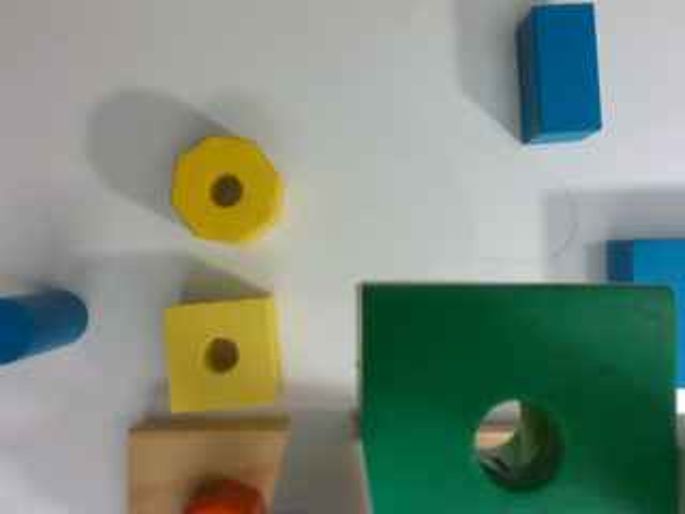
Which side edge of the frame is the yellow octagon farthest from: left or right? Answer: right
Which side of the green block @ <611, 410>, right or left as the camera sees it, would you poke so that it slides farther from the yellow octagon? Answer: left
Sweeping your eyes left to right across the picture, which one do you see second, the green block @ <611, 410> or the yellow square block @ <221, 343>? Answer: the green block
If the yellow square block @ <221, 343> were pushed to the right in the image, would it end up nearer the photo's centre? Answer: yes
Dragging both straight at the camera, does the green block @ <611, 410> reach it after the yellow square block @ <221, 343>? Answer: no
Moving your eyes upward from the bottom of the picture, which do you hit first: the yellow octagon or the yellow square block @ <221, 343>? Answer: the yellow square block
